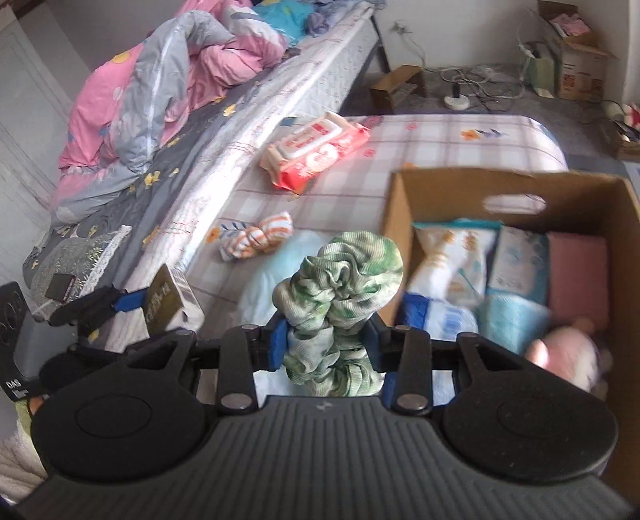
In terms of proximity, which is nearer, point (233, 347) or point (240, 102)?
point (233, 347)

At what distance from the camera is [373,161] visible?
0.527 metres

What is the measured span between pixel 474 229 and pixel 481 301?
107 mm

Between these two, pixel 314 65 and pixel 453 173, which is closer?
pixel 453 173

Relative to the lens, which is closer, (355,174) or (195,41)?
(355,174)

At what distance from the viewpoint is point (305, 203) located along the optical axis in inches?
20.65

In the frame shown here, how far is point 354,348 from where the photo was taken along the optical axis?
12.5cm

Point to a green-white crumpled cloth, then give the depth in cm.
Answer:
(340, 296), 11.6 cm

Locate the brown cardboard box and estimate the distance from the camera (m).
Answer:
[400,199], 0.325 m

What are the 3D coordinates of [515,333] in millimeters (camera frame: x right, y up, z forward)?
(187, -86, 243)

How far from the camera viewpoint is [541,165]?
389 millimetres

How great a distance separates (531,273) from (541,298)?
0.035 metres

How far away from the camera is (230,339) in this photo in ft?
0.279

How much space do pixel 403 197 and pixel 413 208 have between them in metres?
0.032

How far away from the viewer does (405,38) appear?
4.838 ft

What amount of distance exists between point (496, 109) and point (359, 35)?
765 millimetres

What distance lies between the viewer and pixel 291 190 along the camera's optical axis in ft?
1.826

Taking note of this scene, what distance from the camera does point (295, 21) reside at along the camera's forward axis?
1.121 meters

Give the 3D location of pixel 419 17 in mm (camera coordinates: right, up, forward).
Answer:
(559, 1348, 1317)
